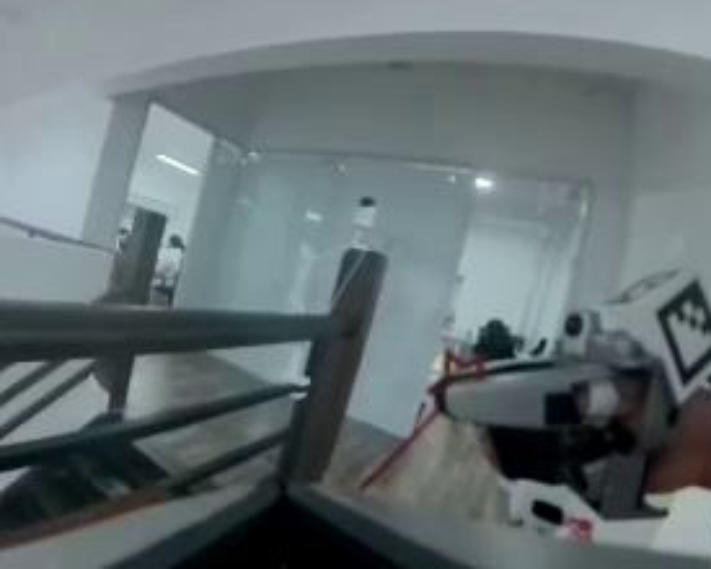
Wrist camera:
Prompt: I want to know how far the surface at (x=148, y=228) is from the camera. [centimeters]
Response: Around 170.9 cm.

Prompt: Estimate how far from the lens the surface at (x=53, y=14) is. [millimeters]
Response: Around 2223 mm.

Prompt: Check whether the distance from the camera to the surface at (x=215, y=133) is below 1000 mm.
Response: No.

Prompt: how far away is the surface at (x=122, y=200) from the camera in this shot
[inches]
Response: Around 92.5 in.

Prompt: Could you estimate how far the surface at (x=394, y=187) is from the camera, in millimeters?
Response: Around 2954 mm.

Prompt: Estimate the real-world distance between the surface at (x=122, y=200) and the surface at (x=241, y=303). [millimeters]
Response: Around 1377 mm.

